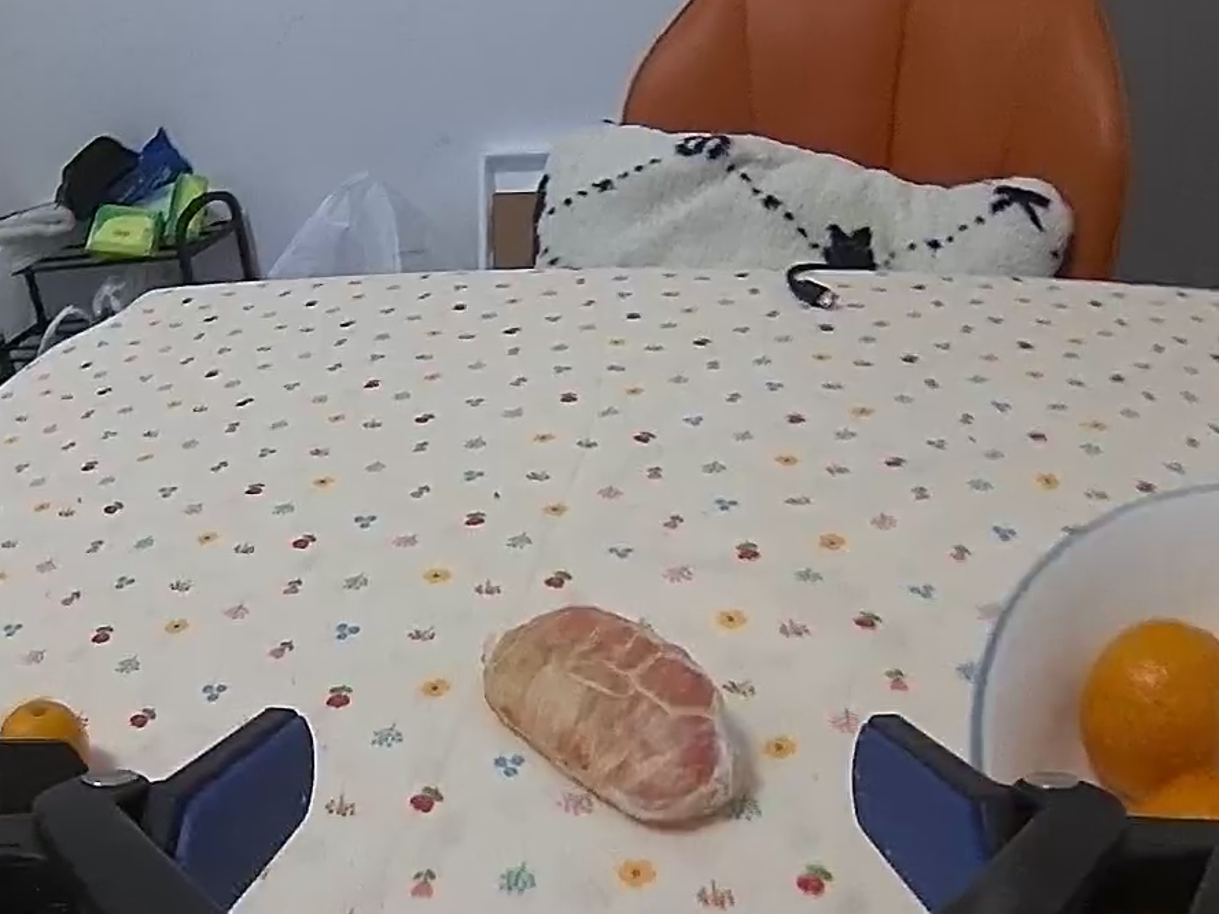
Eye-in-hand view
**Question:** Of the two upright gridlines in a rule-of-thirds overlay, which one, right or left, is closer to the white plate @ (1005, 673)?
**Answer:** Right.

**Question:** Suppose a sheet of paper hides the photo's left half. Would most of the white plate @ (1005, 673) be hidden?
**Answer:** No.

